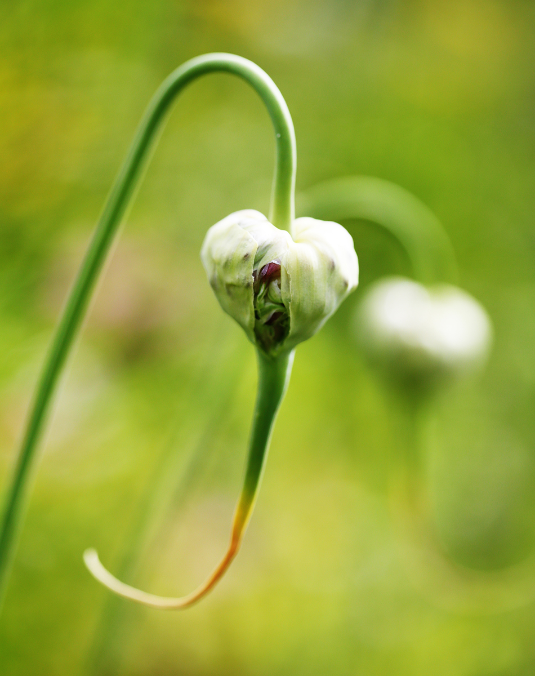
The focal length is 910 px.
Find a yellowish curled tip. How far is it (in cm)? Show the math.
Pixel: (154, 597)
Opposite edges: (98, 581), (222, 576)
Size in the image = sqrt((222 - 98)^2 + (581 - 576)^2) = 124 px
True size ≈ 2.6 cm
Distance = focal length * true size / size in the image = 910 * 2.6 / 124 = 19.1 cm
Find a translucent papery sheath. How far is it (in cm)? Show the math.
Pixel: (279, 276)
Opposite edges: (202, 259), (353, 288)
Size in the image = sqrt((353 - 202)^2 + (288 - 259)^2) = 154 px
True size ≈ 3.2 cm
Distance = focal length * true size / size in the image = 910 * 3.2 / 154 = 18.9 cm
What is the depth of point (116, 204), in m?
0.22
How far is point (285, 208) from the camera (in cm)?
19.2
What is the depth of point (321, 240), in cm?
19.2
